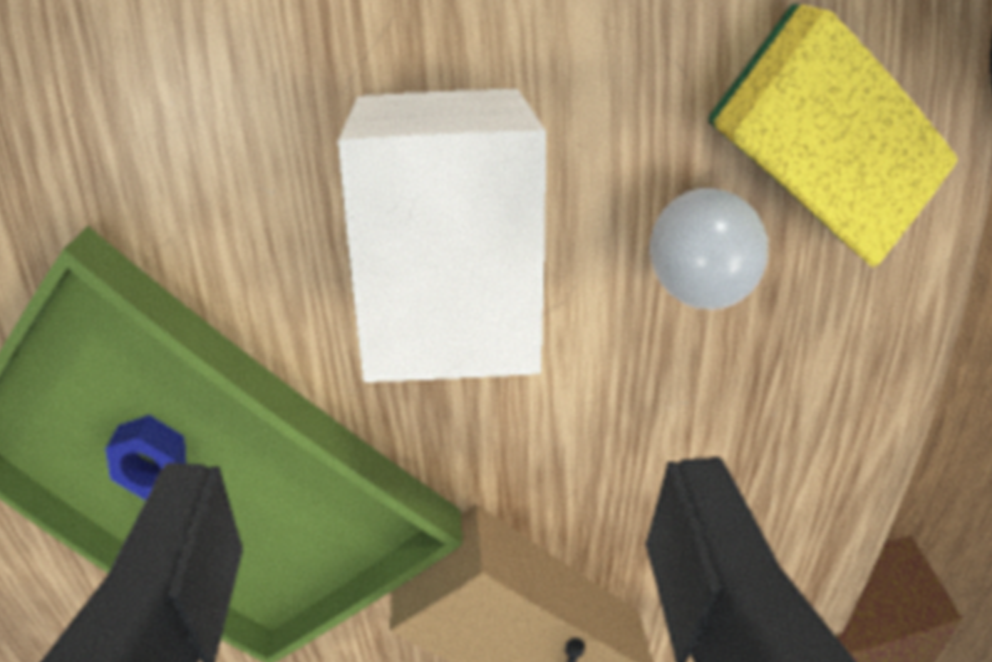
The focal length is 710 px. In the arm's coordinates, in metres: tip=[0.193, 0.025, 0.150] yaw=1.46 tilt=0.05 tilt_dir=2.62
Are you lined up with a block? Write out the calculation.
Block: at (445, 234)
Where the gripper would land: (434, 251)
Offset right in the picture ≈ 0.004 m
Offset up in the picture ≈ 0.004 m
Picture right, in the arm's axes = (cos(yaw), sin(yaw)) = (cos(1.46), sin(1.46)) = (0.111, 0.994)
Picture up, in the arm's axes = (-sin(yaw), cos(yaw)) = (-0.994, 0.111)
Move = offset right · picture right + offset up · picture up = 0.004 · (0.111, 0.994) + 0.004 · (-0.994, 0.111) = (-0.004, 0.004) m
Target = tip + move = (0.193, 0.025) + (-0.004, 0.004) = (0.189, 0.029) m
Distance to move = √((-0.004)² + 0.004²) = 0.006 m
Lined up (within 0.02 m)? 0.006 < 0.02, so yes
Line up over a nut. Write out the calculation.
Nut: at (142, 440)
Where the gripper would land: (434, 251)
Offset right in the picture ≈ -0.124 m
Offset up in the picture ≈ -0.099 m
Picture right, in the arm's axes = (cos(yaw), sin(yaw)) = (cos(1.46), sin(1.46)) = (0.111, 0.994)
Picture up, in the arm's axes = (-sin(yaw), cos(yaw)) = (-0.994, 0.111)
Move = offset right · picture right + offset up · picture up = -0.124 · (0.111, 0.994) + (-0.099) · (-0.994, 0.111) = (0.085, -0.134) m
Target = tip + move = (0.193, 0.025) + (0.085, -0.134) = (0.278, -0.109) m
Distance to move = √(0.085² + (-0.134)²) = 0.159 m
Lined up to begin with (within 0.02 m)? 0.159 ≥ 0.02, so no
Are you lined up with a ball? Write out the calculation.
Ball: at (708, 249)
Where the gripper would land: (434, 251)
Offset right in the picture ≈ 0.089 m
Offset up in the picture ≈ -0.009 m
Picture right, in the arm's axes = (cos(yaw), sin(yaw)) = (cos(1.46), sin(1.46)) = (0.111, 0.994)
Picture up, in the arm's axes = (-sin(yaw), cos(yaw)) = (-0.994, 0.111)
Move = offset right · picture right + offset up · picture up = 0.089 · (0.111, 0.994) + (-0.009) · (-0.994, 0.111) = (0.019, 0.087) m
Target = tip + move = (0.193, 0.025) + (0.019, 0.087) = (0.212, 0.112) m
Distance to move = √(0.019² + 0.087²) = 0.089 m
Lined up (within 0.02 m)? 0.089 ≥ 0.02, so no
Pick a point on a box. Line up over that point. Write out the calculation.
Box: at (522, 618)
Where the gripper would land: (434, 251)
Offset right in the picture ≈ 0.036 m
Offset up in the picture ≈ -0.186 m
Picture right, in the arm's axes = (cos(yaw), sin(yaw)) = (cos(1.46), sin(1.46)) = (0.111, 0.994)
Picture up, in the arm's axes = (-sin(yaw), cos(yaw)) = (-0.994, 0.111)
Move = offset right · picture right + offset up · picture up = 0.036 · (0.111, 0.994) + (-0.186) · (-0.994, 0.111) = (0.189, 0.015) m
Target = tip + move = (0.193, 0.025) + (0.189, 0.015) = (0.382, 0.040) m
Distance to move = √(0.189² + 0.015²) = 0.190 m
Lined up to begin with (within 0.02 m)? 0.190 ≥ 0.02, so no
